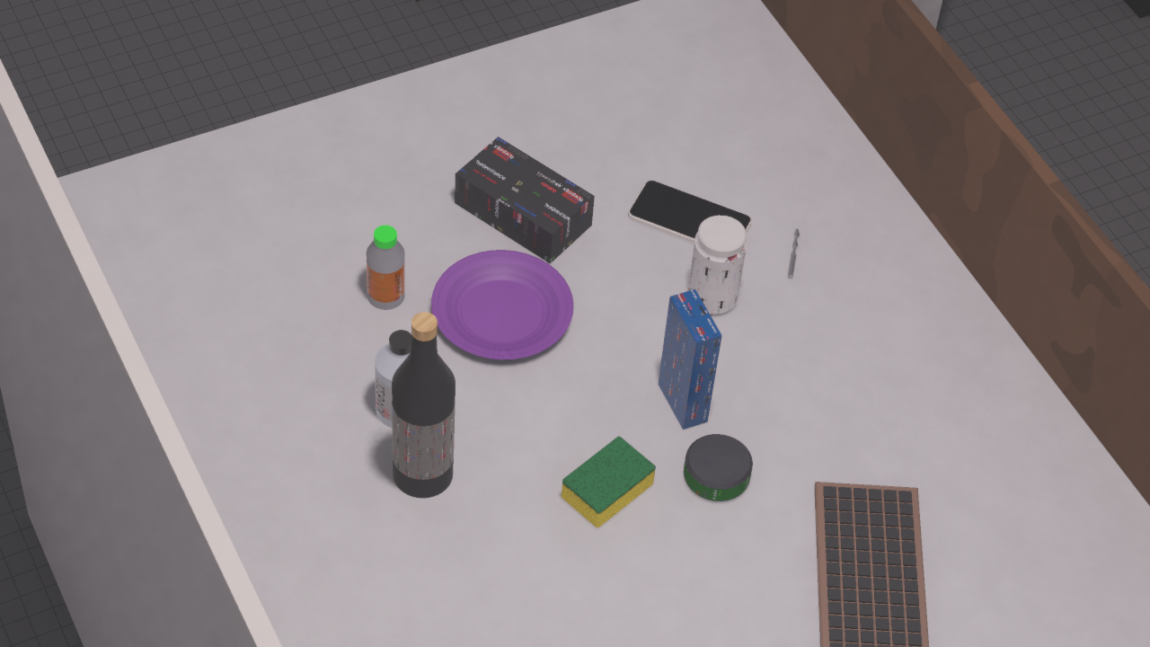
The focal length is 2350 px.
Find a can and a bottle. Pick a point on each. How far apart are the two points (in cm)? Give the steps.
Can: at (718, 467), depth ≈ 293.6 cm
Bottle: at (423, 415), depth ≈ 279.2 cm
Gap across the image ≈ 36.6 cm
Depth gap = 293.6 - 279.2 = 14.4 cm
Straight-line distance = sqrt(gap across the image^2 + depth gap^2) = sqrt(36.6^2 + 14.4^2) = 39.3 cm
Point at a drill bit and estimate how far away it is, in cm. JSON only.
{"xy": [793, 255], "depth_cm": 320.2}
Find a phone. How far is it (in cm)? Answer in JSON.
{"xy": [677, 210], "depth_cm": 324.2}
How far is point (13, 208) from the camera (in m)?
2.676
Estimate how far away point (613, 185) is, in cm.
327.6
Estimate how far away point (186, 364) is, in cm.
303.6
